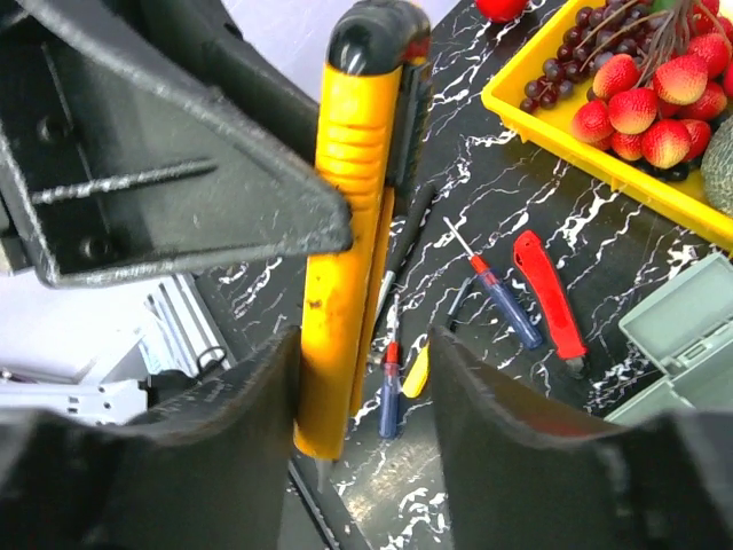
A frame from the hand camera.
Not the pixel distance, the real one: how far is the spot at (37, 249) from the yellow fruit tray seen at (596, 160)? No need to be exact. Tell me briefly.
~0.46m
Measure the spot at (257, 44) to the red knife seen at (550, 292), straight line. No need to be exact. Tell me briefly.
Estimated: 0.50m.
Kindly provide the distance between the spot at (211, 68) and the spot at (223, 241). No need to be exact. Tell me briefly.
Approximately 0.06m.
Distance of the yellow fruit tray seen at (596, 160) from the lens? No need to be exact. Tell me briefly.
Around 0.44m.
